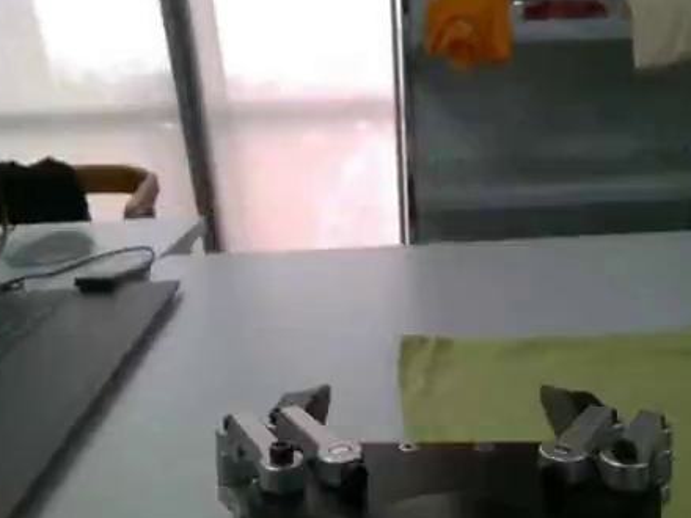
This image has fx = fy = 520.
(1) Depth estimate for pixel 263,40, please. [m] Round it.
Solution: 1.69 metres
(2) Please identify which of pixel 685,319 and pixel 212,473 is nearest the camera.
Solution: pixel 212,473
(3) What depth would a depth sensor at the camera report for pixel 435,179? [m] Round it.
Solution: 1.33 metres
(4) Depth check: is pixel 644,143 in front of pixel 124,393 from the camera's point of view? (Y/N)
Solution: N
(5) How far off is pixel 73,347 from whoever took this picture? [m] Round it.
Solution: 0.46 metres
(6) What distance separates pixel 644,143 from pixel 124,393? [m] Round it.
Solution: 1.56 metres
